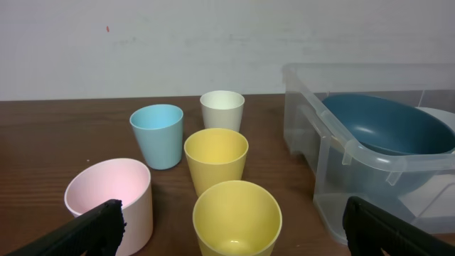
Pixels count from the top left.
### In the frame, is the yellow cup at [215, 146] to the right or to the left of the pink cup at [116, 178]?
right

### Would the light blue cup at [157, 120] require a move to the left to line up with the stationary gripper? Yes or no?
no

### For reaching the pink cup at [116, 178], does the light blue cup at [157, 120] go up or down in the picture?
down

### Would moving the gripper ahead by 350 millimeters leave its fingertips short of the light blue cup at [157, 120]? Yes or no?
no

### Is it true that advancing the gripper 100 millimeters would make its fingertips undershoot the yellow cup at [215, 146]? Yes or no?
yes

